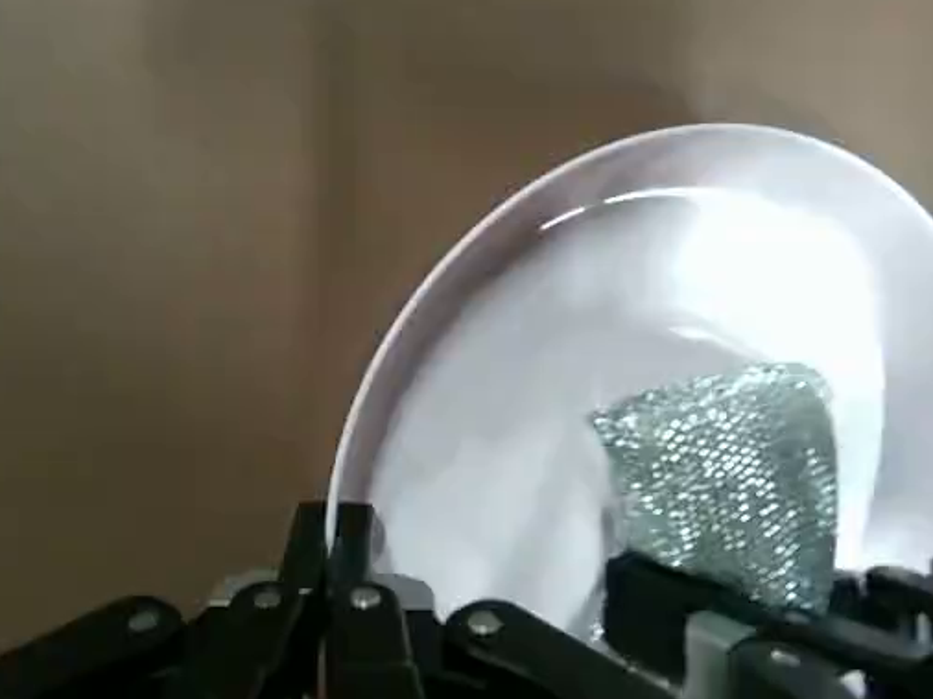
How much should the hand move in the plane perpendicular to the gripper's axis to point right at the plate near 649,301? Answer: right by 7.3 centimetres, then up by 5.1 centimetres
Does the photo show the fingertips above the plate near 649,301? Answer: no
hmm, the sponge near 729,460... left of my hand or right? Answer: right
